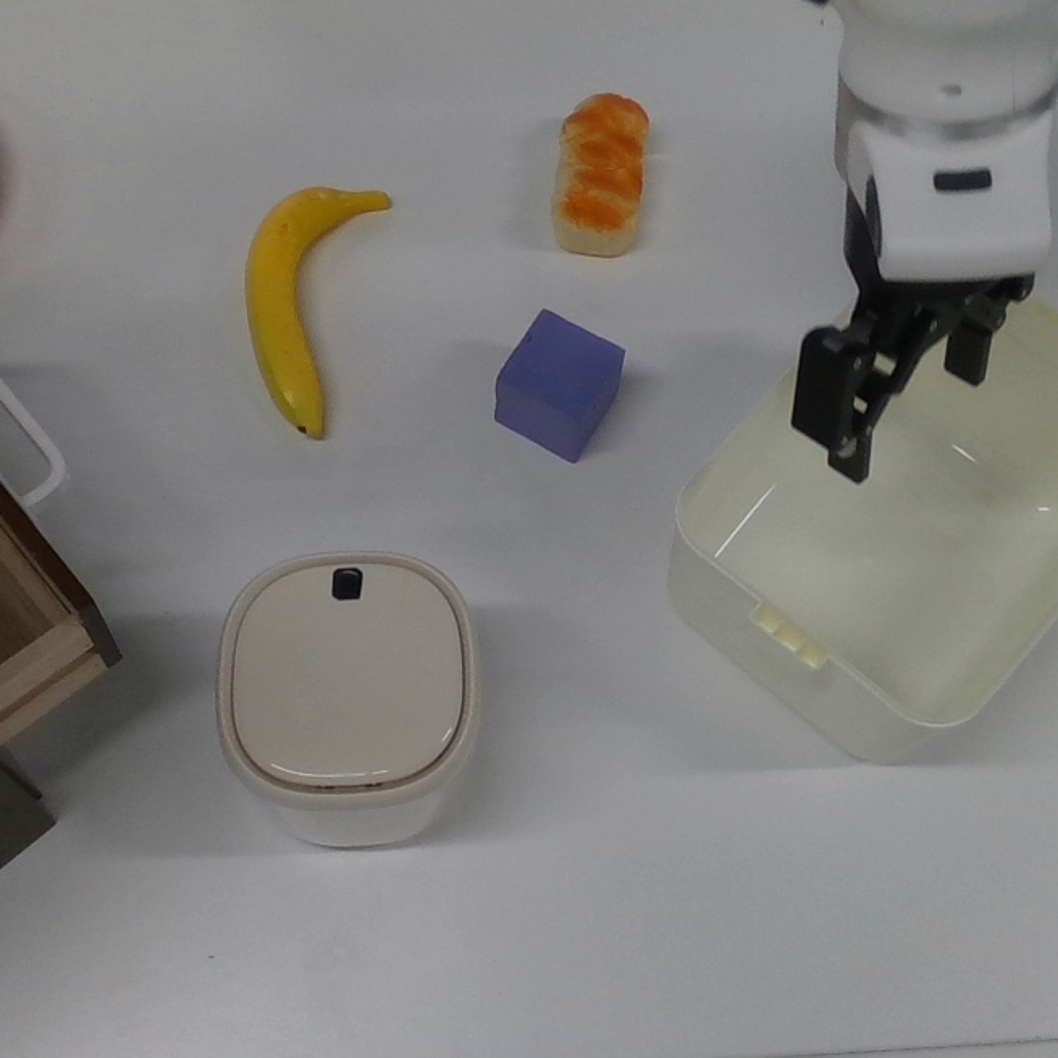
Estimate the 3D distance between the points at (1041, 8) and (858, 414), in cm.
21.6
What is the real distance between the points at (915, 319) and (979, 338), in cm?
8.7
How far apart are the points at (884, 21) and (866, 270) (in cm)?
13.1
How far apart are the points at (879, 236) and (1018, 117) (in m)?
0.070
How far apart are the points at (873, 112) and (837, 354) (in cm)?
11.7
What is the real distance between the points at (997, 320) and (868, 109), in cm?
19.3
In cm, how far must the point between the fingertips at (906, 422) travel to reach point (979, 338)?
5.6
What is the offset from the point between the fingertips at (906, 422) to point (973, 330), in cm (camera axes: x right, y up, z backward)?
3.1, 4.7, 1.2
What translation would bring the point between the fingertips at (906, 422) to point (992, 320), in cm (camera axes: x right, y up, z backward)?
3.5, 5.0, 2.8
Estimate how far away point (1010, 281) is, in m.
0.721
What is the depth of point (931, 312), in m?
0.674
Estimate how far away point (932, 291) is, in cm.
63.5
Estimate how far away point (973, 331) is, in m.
0.739
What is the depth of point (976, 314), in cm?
69.8
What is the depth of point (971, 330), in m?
0.739
